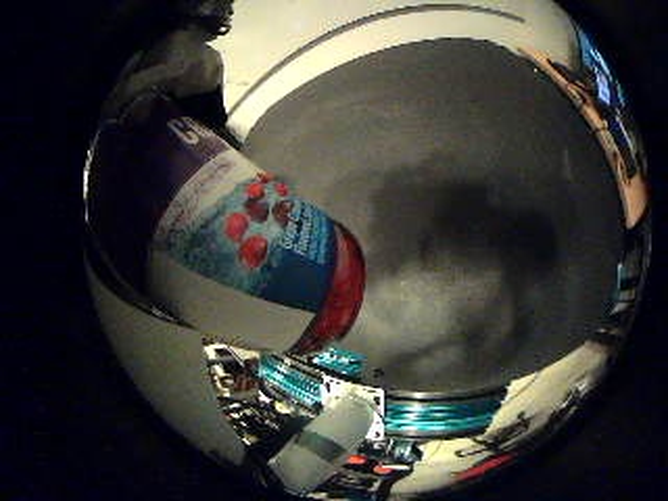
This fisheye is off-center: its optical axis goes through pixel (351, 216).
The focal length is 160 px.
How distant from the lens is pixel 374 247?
20.8cm

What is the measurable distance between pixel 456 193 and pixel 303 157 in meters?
0.315

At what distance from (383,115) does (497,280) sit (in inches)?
12.97

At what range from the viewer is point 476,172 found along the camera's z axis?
0.183 metres

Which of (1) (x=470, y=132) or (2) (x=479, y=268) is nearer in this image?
(2) (x=479, y=268)

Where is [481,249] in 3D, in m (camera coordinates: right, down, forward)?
(0.134, 0.043, 0.153)

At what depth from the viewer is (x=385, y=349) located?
0.504 feet

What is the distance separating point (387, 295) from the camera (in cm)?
17.9

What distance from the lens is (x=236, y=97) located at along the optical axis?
56.8 centimetres

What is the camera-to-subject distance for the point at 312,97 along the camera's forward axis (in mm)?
480

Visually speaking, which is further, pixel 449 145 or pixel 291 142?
pixel 291 142

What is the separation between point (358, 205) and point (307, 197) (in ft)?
0.362

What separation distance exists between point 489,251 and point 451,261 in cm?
4.6

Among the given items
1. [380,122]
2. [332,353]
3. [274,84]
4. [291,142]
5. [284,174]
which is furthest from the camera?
[274,84]

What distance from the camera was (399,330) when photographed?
0.157 m

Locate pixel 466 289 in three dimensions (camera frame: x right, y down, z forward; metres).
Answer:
(0.114, 0.086, 0.146)

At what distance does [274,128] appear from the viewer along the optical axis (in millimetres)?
505

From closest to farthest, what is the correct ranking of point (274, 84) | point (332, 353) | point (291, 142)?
1. point (332, 353)
2. point (291, 142)
3. point (274, 84)

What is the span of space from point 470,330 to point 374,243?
0.159 metres

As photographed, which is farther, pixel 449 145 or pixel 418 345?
pixel 449 145

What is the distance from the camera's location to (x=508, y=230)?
0.145 m

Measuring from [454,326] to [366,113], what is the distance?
0.394 m

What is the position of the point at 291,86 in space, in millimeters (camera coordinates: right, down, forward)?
(-341, -594, 595)
